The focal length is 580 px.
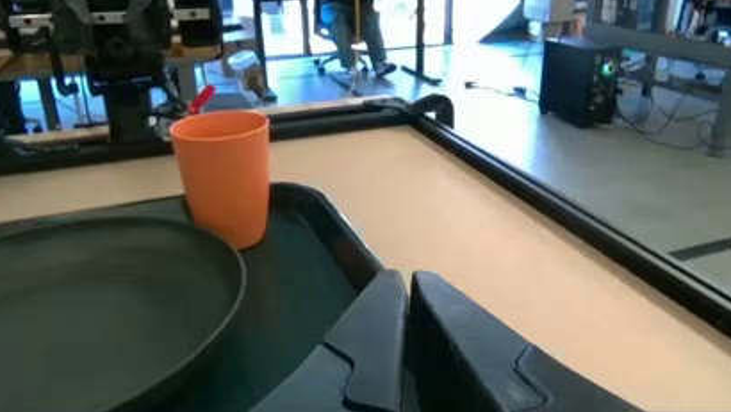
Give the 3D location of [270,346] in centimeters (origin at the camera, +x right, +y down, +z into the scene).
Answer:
(-6.2, 9.2, 38.0)

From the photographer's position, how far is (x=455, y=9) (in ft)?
17.213

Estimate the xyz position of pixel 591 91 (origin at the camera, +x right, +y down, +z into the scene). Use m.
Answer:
(1.337, -0.677, 3.453)

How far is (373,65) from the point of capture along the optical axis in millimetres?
4657

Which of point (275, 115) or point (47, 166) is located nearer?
point (47, 166)

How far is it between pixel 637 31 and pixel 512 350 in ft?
12.918

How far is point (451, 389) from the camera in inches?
3.13

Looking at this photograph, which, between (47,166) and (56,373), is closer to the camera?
(56,373)

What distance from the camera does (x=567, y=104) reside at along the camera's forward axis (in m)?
3.612

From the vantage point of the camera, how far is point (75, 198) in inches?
23.85

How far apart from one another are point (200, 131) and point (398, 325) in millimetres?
445

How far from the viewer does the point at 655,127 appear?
11.534 ft

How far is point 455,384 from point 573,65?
376.0 centimetres

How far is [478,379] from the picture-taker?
6.9cm

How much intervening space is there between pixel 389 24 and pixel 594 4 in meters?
1.767

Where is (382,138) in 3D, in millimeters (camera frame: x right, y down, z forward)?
(22, -89, 763)

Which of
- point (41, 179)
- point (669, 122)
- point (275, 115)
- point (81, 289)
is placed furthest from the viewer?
point (669, 122)

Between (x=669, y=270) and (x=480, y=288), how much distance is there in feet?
0.456

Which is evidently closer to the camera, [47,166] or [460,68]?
[47,166]

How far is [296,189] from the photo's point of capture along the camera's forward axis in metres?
0.564

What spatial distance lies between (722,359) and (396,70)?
14.903 ft

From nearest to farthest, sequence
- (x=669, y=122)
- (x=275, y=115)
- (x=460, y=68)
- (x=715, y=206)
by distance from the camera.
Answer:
(x=275, y=115)
(x=715, y=206)
(x=669, y=122)
(x=460, y=68)

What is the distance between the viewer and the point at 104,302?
423 mm
